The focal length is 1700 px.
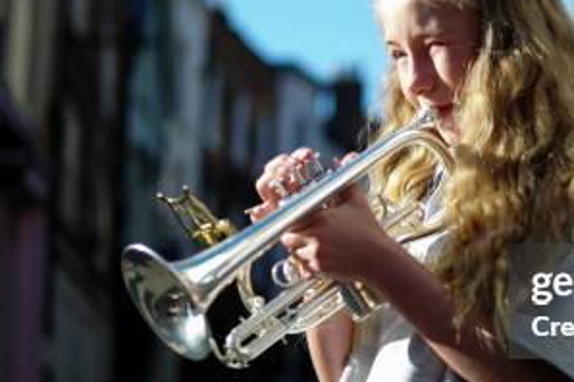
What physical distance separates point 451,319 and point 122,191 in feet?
108

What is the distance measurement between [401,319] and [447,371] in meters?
0.11

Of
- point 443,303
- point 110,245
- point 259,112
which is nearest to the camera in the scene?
point 443,303

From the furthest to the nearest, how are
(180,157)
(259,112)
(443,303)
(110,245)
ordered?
(259,112) > (180,157) > (110,245) > (443,303)

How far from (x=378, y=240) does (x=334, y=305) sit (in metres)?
0.26

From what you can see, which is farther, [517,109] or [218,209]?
[218,209]

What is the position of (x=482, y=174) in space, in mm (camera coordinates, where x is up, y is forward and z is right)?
(19, 2016, 232)

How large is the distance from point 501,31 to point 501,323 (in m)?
0.39

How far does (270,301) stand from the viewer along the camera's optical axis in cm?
223

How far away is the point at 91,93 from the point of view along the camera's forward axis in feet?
93.8

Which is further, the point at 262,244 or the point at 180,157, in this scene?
the point at 180,157

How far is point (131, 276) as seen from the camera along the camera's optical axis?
6.66 feet

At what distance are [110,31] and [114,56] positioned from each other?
6.77 metres

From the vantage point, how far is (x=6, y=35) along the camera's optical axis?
61.2 feet

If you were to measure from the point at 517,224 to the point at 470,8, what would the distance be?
313 millimetres

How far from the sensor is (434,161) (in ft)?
7.54

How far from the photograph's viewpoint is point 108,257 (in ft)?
109

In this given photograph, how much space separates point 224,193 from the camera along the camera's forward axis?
5552cm

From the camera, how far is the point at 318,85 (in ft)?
242

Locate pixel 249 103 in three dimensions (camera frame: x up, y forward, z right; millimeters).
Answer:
(3162, 61669, -1351)

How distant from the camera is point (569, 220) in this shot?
6.43ft

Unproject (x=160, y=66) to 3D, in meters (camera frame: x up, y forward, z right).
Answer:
(3.10, 42.75, -3.14)
